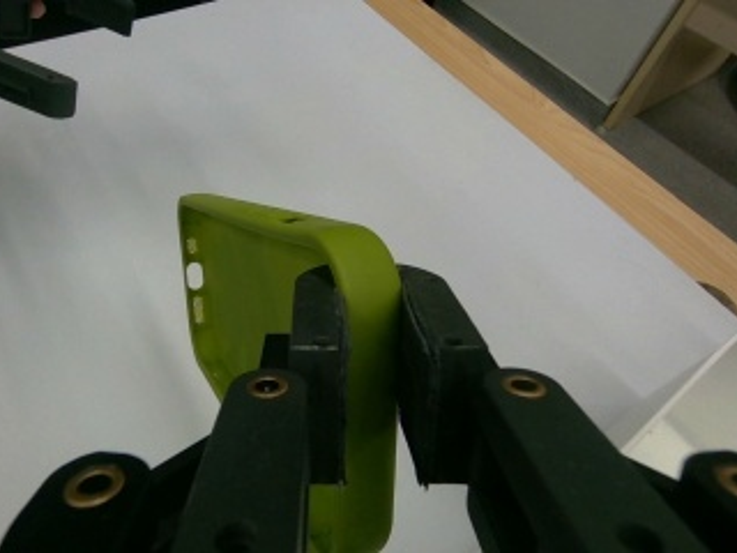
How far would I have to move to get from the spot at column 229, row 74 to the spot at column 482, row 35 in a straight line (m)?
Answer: approximately 1.452 m
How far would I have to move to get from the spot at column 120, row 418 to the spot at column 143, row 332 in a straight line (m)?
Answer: approximately 0.058 m
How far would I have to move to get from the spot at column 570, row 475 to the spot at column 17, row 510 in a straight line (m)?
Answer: approximately 0.307 m
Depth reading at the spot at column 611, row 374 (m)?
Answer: approximately 0.357 m
